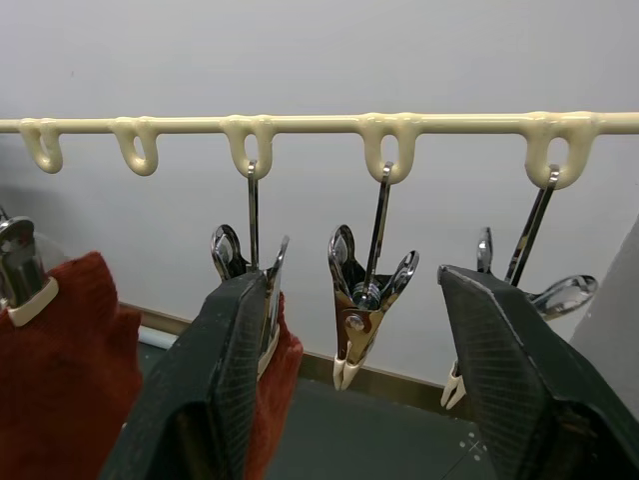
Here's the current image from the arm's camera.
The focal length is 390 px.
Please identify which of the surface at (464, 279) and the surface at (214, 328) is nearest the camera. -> the surface at (214, 328)
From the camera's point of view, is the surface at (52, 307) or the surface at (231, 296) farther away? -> the surface at (52, 307)
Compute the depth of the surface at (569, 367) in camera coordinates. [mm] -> 64 mm
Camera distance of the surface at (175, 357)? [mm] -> 67 mm
